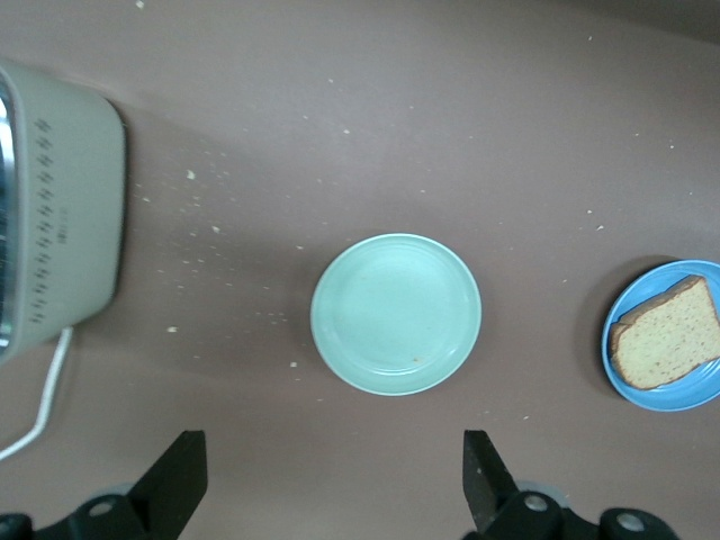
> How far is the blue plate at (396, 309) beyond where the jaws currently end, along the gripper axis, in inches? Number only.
14.3
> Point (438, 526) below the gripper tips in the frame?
yes
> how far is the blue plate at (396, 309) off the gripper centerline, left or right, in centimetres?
right 4.9
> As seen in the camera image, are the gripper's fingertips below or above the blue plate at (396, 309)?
below
